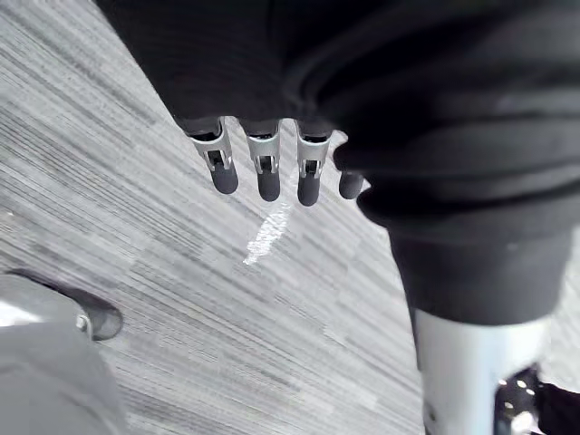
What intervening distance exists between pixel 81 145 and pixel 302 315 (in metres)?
0.570

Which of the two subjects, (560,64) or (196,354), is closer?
(560,64)

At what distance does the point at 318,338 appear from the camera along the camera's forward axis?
697 mm

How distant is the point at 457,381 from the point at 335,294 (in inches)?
27.21

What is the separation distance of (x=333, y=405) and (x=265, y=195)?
0.698m

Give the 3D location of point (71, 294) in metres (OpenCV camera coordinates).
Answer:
(-0.382, 0.114, 0.467)

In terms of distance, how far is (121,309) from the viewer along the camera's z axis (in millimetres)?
503

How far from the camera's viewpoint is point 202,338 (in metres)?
0.561

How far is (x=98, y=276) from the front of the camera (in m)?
0.489

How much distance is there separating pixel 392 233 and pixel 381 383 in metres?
0.877

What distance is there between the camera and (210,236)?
0.587 meters

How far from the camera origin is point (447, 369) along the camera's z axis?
0.214 ft

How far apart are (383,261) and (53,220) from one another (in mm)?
788

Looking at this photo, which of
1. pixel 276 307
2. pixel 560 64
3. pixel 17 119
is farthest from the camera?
pixel 276 307

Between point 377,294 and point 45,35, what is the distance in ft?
3.048

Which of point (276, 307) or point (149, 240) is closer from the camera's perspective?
point (149, 240)

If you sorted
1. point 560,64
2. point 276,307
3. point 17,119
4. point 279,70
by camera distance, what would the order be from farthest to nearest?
point 276,307 → point 17,119 → point 279,70 → point 560,64

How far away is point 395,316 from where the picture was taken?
0.851 m

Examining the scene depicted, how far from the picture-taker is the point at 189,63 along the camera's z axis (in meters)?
0.068

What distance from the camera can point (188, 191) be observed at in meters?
0.571

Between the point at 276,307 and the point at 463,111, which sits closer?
the point at 463,111

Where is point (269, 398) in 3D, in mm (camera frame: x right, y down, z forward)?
(-61, 381, 618)

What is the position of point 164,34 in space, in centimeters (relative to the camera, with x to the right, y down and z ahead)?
(-2.9, -4.2, 6.0)
